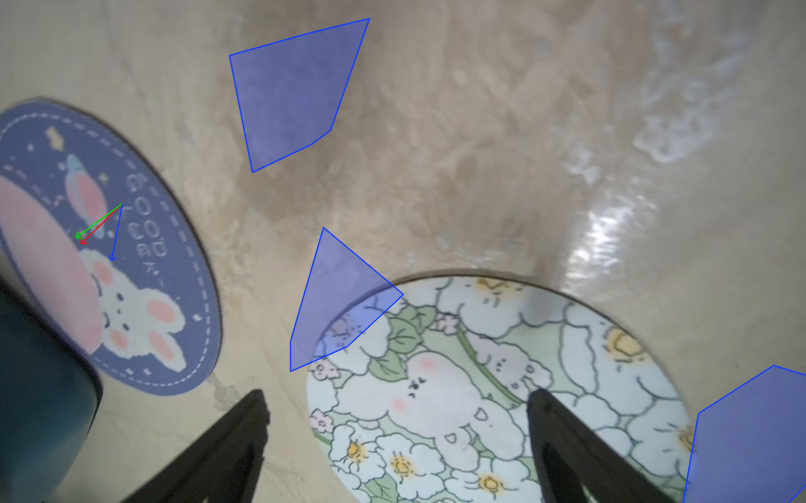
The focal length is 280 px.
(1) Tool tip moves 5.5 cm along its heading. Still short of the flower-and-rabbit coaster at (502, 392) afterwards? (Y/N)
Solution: N.
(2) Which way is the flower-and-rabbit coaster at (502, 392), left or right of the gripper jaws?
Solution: right
